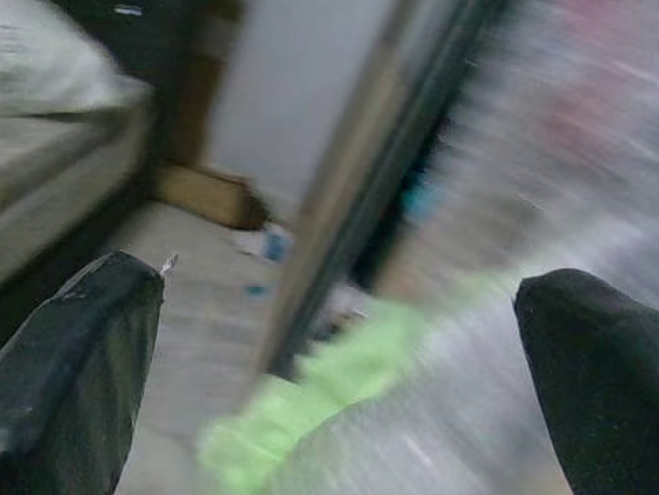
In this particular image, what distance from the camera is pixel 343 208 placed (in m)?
1.058

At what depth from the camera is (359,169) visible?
1.055 m

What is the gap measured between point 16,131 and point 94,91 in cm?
15.4

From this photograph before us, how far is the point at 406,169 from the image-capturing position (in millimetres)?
971

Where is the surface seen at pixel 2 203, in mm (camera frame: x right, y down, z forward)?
(-492, -66, 791)

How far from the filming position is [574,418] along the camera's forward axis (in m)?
0.085

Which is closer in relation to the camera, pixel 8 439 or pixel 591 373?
pixel 8 439

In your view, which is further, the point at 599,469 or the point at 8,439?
the point at 599,469

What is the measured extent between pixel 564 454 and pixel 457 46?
0.898 meters

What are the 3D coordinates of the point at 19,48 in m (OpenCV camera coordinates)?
(-0.510, -0.328, 0.872)

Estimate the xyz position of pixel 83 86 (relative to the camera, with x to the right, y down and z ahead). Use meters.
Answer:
(-0.437, -0.286, 0.950)

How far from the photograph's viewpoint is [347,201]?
40.91 inches

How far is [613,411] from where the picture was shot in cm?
7.5

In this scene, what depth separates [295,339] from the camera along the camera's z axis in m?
1.099

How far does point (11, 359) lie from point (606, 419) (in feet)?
0.254

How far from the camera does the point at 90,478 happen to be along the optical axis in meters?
0.068

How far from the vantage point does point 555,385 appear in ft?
0.300

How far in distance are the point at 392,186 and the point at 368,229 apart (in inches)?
3.49

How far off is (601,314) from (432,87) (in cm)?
89.4

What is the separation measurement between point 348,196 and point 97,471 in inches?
39.50
